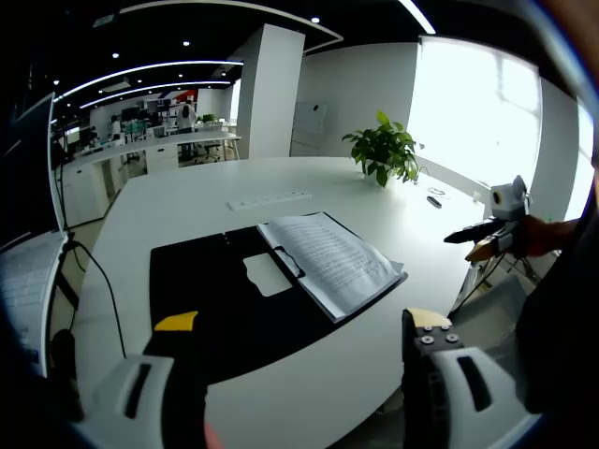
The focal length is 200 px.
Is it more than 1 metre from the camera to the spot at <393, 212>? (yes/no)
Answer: No.
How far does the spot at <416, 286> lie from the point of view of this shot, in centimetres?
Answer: Around 35.8 centimetres.
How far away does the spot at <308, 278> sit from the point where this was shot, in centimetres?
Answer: Around 35.0 centimetres.
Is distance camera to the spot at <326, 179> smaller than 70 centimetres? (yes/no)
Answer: No.
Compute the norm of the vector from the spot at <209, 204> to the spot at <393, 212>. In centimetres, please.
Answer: Around 64.1 centimetres.
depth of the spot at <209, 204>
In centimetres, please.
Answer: Around 56.9 centimetres.
